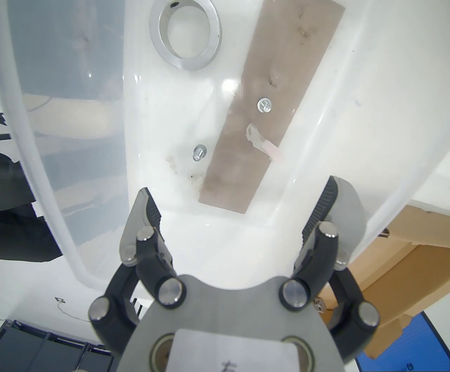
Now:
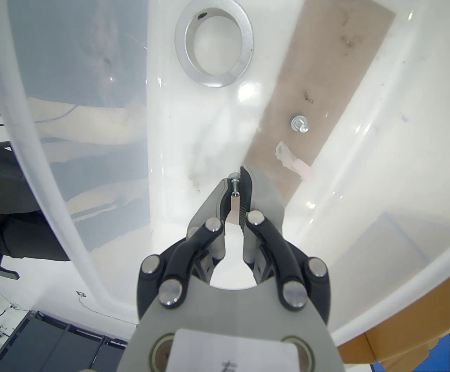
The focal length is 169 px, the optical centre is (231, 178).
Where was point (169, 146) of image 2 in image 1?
[146, 128]
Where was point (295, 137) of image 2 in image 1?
[262, 118]
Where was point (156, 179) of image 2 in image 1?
[134, 162]
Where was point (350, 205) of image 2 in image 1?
[315, 184]
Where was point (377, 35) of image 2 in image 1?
[329, 27]
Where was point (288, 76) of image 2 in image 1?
[253, 62]
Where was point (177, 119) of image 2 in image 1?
[153, 102]
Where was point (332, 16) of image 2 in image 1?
[289, 9]
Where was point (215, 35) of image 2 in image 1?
[186, 22]
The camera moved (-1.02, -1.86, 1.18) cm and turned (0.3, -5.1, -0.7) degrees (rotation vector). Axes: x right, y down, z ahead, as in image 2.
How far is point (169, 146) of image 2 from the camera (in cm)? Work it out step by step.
In image 1: (146, 128)
Lens distortion: small
Corrected for the turn = (146, 128) rotated by (-0.3, 5.1, 0.7) degrees = (165, 130)
Disparity in y = 130 - 146 = -16 px
Pixels from centre = 130 - 178 = -48 px
Depth = (focal length * move down - pixels from centre * move ahead) / disparity = (169 * (-1.86) - (-48) * 1.18) / (-16) = (-314.34 - (-56.64)) / (-16) = -257.7 / (-16) = 16.1 cm
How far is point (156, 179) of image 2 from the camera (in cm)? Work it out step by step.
In image 1: (134, 162)
Lens distortion: small
Corrected for the turn = (134, 162) rotated by (-0.3, 5.1, 0.7) degrees = (153, 163)
Disparity in y = 163 - 179 = -16 px
Pixels from centre = 163 - 178 = -15 px
Depth = (focal length * move down - pixels from centre * move ahead) / disparity = (169 * (-1.86) - (-15) * 1.18) / (-16) = (-314.34 - (-17.7)) / (-16) = -296.64 / (-16) = 18.5 cm
